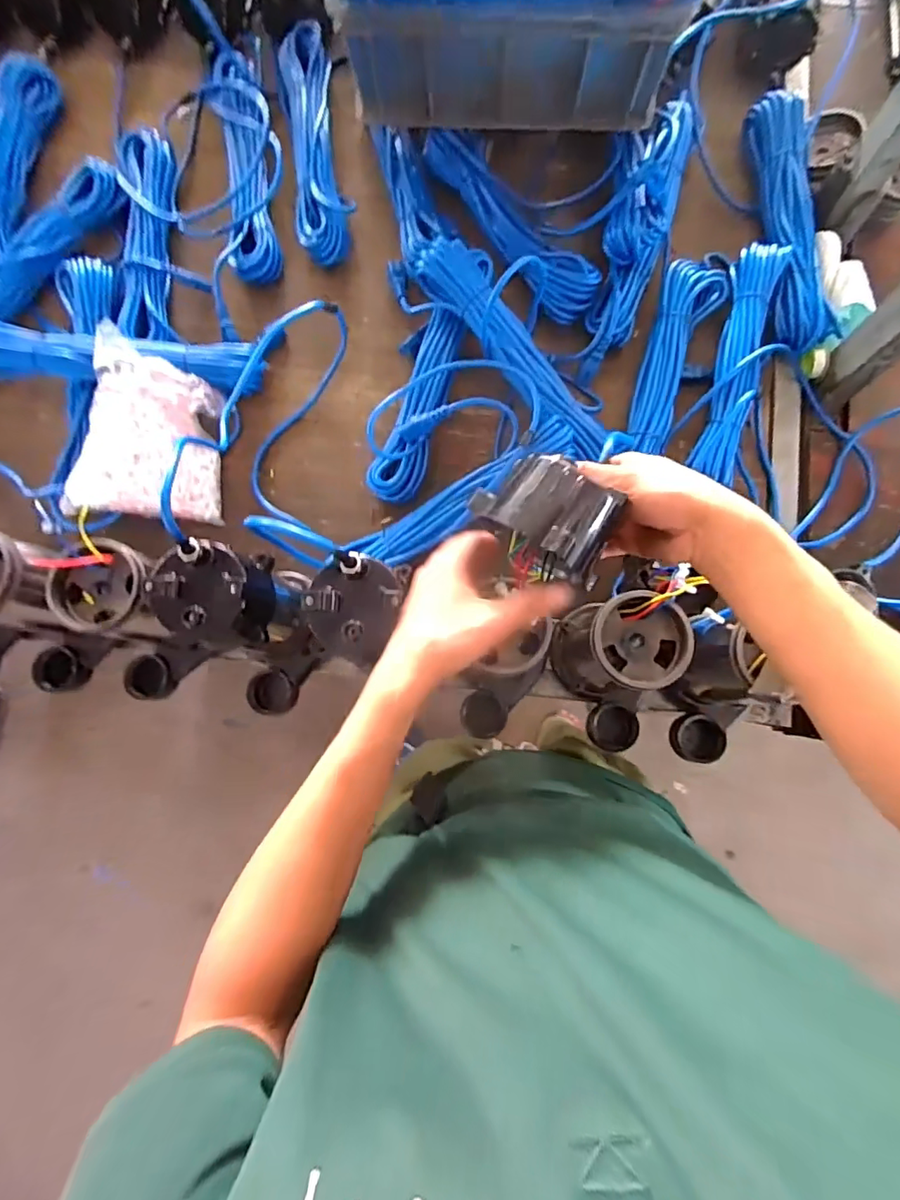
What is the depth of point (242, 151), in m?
0.731
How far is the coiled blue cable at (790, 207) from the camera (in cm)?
70.5
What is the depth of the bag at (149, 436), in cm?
66.7
